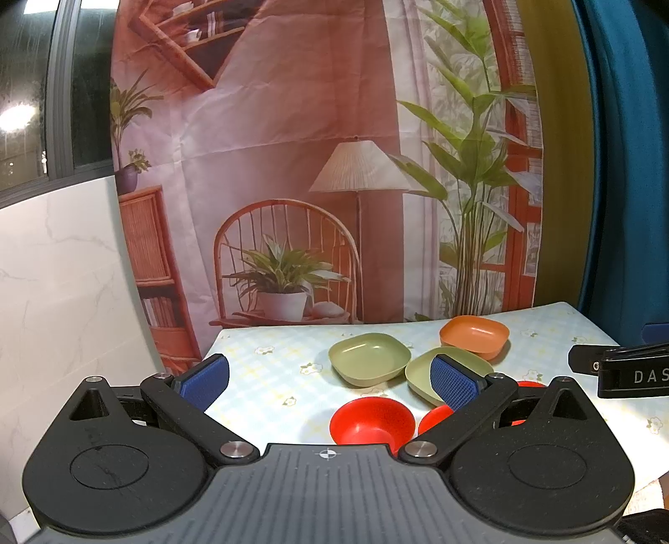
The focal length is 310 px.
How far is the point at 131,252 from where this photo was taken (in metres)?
0.842

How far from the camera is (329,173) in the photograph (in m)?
0.710

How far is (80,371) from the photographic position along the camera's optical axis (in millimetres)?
795

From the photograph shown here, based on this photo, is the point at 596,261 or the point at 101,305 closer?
the point at 596,261

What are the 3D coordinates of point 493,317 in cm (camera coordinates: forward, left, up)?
(71.4, -41.6, -8.7)

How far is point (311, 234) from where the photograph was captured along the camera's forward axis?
2.525ft

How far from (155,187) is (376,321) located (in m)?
0.726

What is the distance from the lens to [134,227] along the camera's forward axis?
2.661 ft

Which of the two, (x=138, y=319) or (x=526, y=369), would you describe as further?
(x=138, y=319)

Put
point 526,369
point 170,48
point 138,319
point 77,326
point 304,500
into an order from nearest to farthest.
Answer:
point 304,500 → point 526,369 → point 170,48 → point 77,326 → point 138,319

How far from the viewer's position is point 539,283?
0.742 meters

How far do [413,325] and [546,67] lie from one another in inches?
31.44

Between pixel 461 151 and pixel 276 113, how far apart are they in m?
0.451

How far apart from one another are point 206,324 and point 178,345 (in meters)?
0.152

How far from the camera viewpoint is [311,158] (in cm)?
70.1

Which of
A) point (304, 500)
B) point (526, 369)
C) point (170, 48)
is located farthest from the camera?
point (170, 48)

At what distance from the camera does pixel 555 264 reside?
0.729m

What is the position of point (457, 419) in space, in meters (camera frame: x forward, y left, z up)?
(0.071, -0.033, -0.035)

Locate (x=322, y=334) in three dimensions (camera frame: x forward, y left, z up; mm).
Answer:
(726, 14, -119)

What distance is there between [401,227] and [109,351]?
1.046m

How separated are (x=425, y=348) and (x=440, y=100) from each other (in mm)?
568

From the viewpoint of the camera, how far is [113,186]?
0.865 metres
